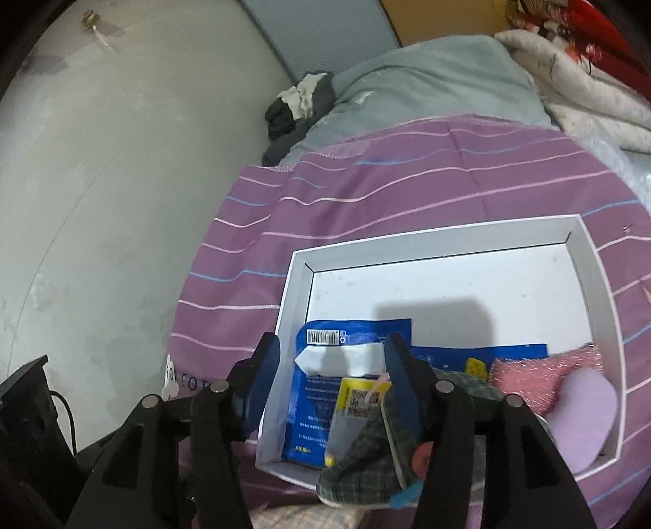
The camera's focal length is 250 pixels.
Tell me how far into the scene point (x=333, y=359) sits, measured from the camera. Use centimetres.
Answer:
approximately 19.4 cm
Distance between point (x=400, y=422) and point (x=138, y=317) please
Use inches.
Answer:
approximately 16.8 in
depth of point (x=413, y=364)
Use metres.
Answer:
approximately 0.086 m
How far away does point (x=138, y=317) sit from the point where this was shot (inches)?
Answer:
approximately 13.0 in
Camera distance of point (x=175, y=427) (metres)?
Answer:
approximately 0.060 m
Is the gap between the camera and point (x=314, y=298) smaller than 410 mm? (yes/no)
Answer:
yes
